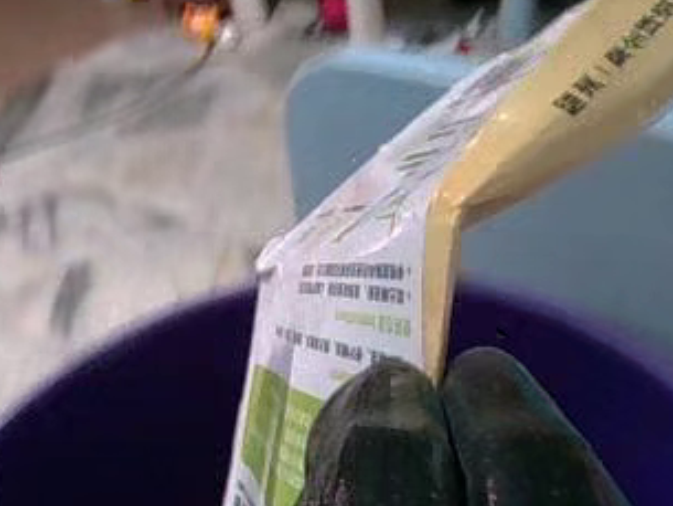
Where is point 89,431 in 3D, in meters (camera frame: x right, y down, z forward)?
(-0.089, 0.065, 0.320)

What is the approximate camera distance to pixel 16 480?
300mm

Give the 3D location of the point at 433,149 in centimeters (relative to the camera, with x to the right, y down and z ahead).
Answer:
(1.5, -1.6, 14.1)

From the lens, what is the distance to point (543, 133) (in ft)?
0.345

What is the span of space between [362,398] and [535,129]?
0.135 ft

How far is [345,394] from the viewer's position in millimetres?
93

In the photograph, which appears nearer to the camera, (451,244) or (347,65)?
(451,244)

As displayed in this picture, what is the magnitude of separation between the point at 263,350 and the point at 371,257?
6.8cm

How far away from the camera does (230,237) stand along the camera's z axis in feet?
4.425

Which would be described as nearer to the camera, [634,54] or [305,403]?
[634,54]

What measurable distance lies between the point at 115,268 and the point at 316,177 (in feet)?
3.099

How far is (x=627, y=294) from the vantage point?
34.4 cm

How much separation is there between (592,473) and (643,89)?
2.06 inches

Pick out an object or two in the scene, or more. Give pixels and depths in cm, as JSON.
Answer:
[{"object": "carton", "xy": [554, 140], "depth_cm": 10.5}]

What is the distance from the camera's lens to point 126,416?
329 mm

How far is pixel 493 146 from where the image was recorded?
0.354 feet

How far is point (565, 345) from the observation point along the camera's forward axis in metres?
0.306

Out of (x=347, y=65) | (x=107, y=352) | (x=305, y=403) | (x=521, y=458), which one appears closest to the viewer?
(x=521, y=458)
